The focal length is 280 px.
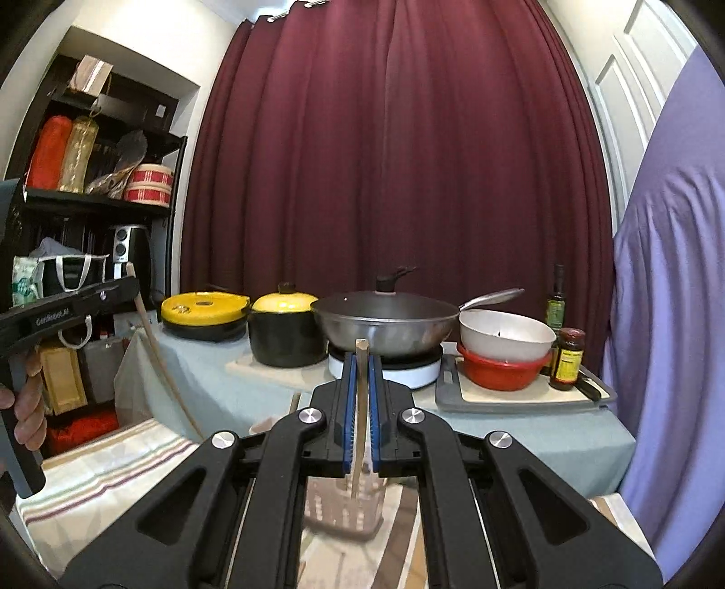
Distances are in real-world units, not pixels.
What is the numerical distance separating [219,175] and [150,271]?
537mm

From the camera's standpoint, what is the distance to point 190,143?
104.4 centimetres

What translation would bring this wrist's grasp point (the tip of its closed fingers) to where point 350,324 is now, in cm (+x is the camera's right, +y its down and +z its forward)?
(-2.3, 2.1, 37.7)

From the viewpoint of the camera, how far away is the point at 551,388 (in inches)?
19.11

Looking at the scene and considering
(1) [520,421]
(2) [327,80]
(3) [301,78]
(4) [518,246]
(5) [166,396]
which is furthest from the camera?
(3) [301,78]

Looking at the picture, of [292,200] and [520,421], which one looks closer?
[520,421]

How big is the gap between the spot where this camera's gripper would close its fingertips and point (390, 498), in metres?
0.39

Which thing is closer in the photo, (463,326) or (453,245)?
(463,326)

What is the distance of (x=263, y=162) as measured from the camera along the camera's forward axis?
1.05 metres

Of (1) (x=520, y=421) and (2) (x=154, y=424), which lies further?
(2) (x=154, y=424)

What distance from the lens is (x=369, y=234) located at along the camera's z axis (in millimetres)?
1009

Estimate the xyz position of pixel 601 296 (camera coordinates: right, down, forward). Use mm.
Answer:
(705, 10, 601)

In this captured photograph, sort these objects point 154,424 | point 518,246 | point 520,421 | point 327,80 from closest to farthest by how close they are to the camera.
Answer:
point 520,421
point 154,424
point 518,246
point 327,80

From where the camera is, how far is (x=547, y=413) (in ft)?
1.40

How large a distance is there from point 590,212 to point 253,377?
1.03 metres

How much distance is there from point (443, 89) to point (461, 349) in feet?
3.02

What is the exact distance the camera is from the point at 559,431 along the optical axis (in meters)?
0.38

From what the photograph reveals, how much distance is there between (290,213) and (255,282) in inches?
12.77

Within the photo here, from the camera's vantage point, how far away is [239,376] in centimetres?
60.0

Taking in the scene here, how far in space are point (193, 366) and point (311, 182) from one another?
0.78 meters

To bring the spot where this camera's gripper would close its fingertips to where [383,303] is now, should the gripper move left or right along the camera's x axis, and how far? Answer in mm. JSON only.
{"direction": "right", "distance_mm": 41}

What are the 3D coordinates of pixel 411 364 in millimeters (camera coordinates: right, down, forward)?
(95, 137, 520)

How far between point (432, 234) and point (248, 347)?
69.1 cm

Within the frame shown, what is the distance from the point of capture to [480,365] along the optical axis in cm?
51.3

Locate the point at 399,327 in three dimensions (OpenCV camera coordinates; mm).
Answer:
(65, 60, 483)

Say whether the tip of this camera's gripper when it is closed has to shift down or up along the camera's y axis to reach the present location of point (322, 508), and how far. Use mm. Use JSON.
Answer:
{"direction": "down", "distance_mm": 249}

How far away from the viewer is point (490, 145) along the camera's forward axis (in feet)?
2.63
